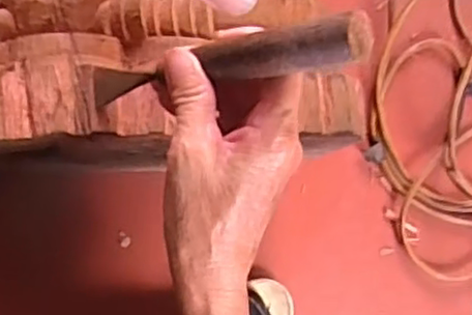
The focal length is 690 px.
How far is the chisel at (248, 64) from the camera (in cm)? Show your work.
Endpoints: (94, 92), (372, 34)
Actual size ≈ 14.8 cm
Apparent size = √((372 − 94)² + (92 − 34)²) = 284 px
Depth = focal length × actual size ÷ apparent size = 690 × 14.8 ÷ 284 = 36.0 cm
